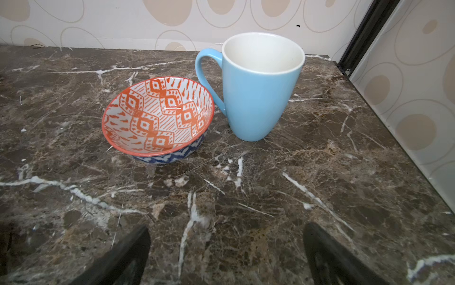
From the tips of the fingers, how far forward along the approach axis is the light-blue mug seen at (259, 59)? Round it. Tell me briefly. Around 16 cm to go.
how much to nudge the hand left or right for the blue-patterned bowl seen at (157, 118)
Round it. Tell me briefly. Just about 10 cm left.
Work out how far left or right the light-blue mug seen at (259, 59) is from the claw. Round it. Tell me briefly. Just about 4 cm right.
How far does the arm still need to advance before the fingertips are even with the blue-patterned bowl seen at (157, 118)? Round it. Tell me briefly. 15 cm forward.
